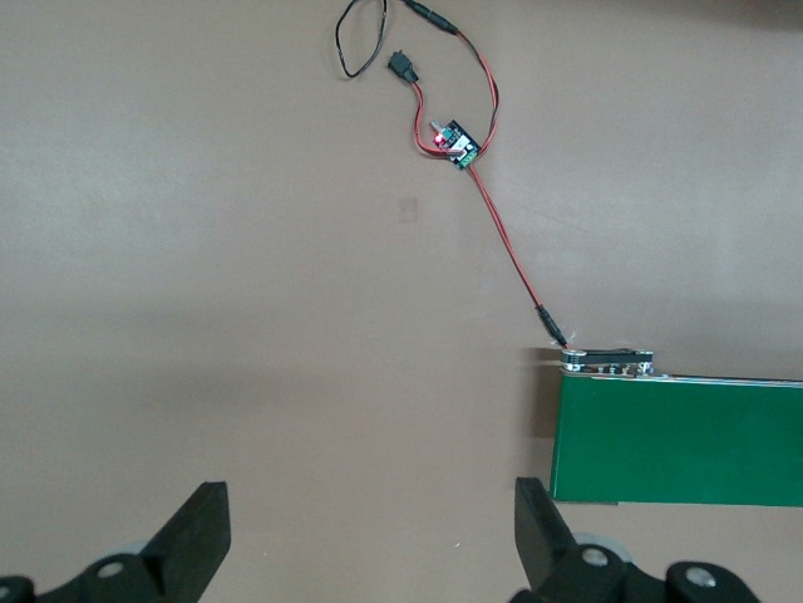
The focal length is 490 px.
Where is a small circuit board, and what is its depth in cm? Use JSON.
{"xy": [453, 138], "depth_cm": 56.6}
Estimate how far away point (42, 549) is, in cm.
60.9
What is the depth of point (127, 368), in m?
0.588
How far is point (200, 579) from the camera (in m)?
0.127
